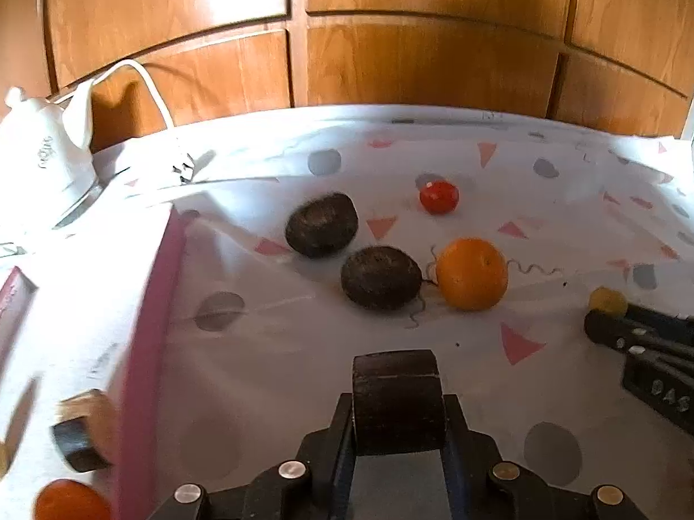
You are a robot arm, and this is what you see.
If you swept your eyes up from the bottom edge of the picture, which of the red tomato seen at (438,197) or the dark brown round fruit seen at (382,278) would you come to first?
the dark brown round fruit
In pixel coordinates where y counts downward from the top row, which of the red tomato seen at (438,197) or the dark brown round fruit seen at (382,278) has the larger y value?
the dark brown round fruit
